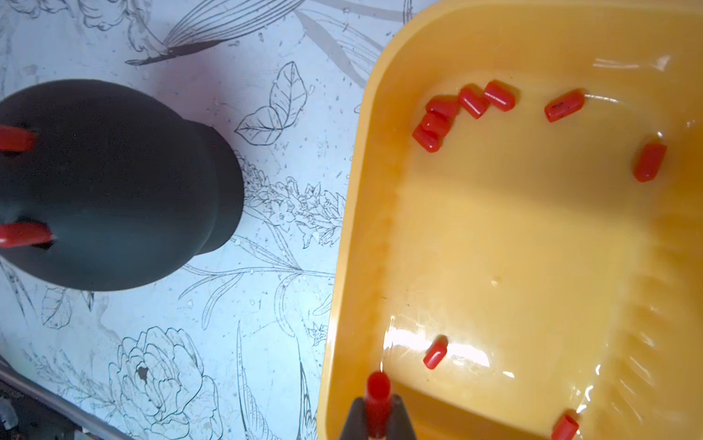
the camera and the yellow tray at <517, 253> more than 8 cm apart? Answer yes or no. yes
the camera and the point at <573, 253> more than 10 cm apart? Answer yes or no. yes
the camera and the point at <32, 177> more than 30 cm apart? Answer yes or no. no
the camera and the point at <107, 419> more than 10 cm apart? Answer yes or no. yes
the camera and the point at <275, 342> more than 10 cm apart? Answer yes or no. yes
